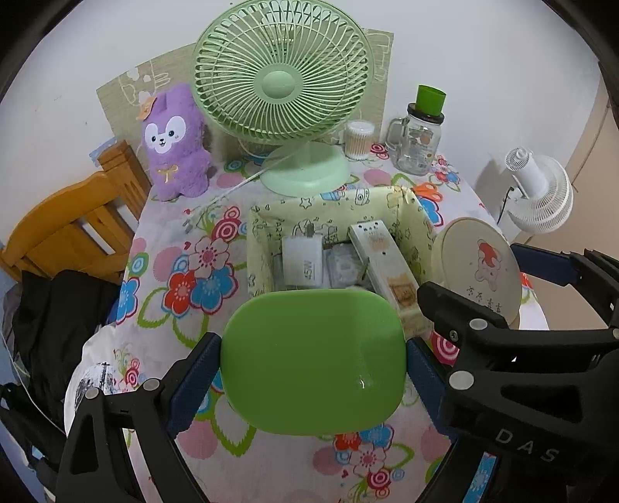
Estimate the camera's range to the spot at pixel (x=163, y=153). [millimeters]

325

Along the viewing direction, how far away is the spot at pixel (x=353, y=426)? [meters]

0.095

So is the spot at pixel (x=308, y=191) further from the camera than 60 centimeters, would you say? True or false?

false

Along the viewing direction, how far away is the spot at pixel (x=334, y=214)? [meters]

0.277

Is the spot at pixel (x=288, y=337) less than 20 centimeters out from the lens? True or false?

true

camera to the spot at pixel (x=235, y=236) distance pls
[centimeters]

35.7

